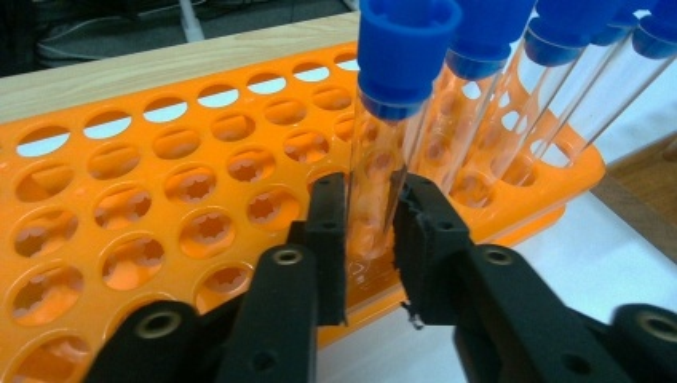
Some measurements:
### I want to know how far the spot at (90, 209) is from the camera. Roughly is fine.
Looks like 12 centimeters.

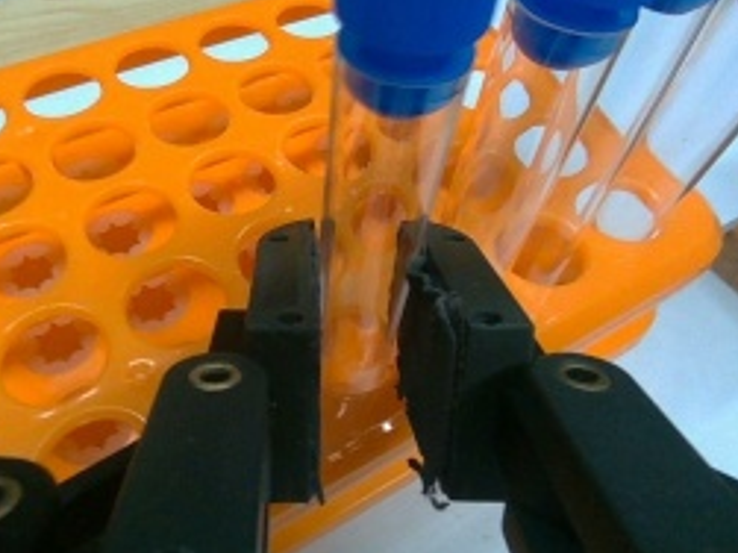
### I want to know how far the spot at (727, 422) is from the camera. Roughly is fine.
Looks like 17 centimeters.

